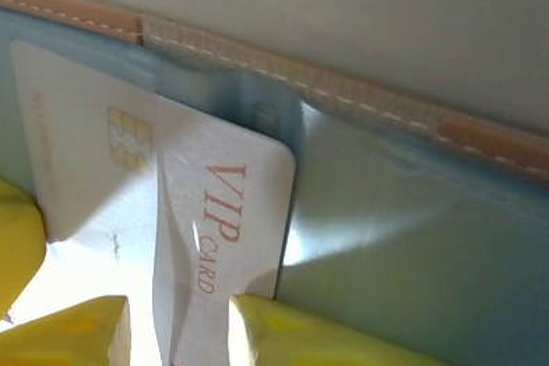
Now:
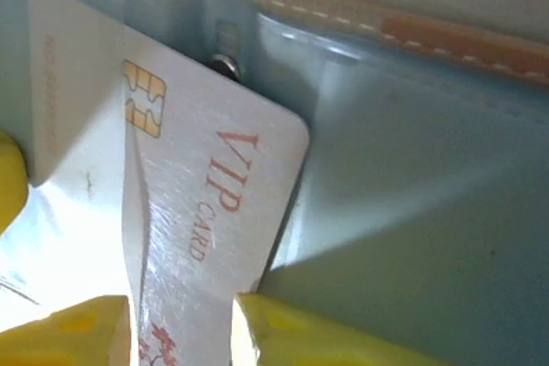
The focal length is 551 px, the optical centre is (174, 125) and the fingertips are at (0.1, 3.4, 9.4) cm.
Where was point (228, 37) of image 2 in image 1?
[266, 118]
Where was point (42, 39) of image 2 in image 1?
[67, 106]
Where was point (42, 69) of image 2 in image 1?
[67, 133]
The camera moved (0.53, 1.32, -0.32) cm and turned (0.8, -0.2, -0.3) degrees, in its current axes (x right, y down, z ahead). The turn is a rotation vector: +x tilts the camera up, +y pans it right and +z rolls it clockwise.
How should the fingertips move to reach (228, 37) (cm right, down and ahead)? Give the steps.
Match in image 1: (266, 118)
Lens distortion: small
Corrected for the turn = (266, 118) rotated by (-0.8, 0.2, 0.3) degrees = (268, 126)
Shift in y = 126 - 37 = 89 px
Pixels from centre = 126 - 125 = 1 px
Depth = (focal length × move down - pixels from centre × move ahead) / shift = (551 × 1.32 - 1 × (-0.32)) / 89 = (727.32 - (-0.32)) / 89 = 727.64 / 89 = 8.2 cm
Right of the camera = (x - centre x) × depth / focal length = (228 - 174) × 8.2 / 551 = 0.8 cm
Down from the camera = (y - centre y) × depth / focal length = (37 - 125) × 8.2 / 551 = -1.3 cm
Offset = (right, down, depth) - fingertips = (0.8, -1.3, 8.2) - (0.1, 3.4, 9.4) = (0.7, -4.7, -1.2) cm
Between the fingers? no
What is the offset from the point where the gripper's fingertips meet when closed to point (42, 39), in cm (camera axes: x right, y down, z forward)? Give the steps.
Match in image 1: (67, 106)
Lens distortion: small
Corrected for the turn = (67, 106) rotated by (-0.8, 0.2, 0.3) degrees = (69, 113)
Shift in y = 113 - 39 = 74 px
Pixels from centre = 113 - 125 = -12 px
Depth = (focal length × move down - pixels from centre × move ahead) / shift = (551 × 1.32 - (-12) × (-0.32)) / 74 = (727.32 - 3.84) / 74 = 723.48 / 74 = 9.8 cm
Right of the camera = (x - centre x) × depth / focal length = (42 - 174) × 9.8 / 551 = -2.3 cm
Down from the camera = (y - centre y) × depth / focal length = (39 - 125) × 9.8 / 551 = -1.5 cm
Offset = (right, down, depth) - fingertips = (-2.3, -1.5, 9.8) - (0.1, 3.4, 9.4) = (-2.4, -4.9, 0.4) cm
Between the fingers? no
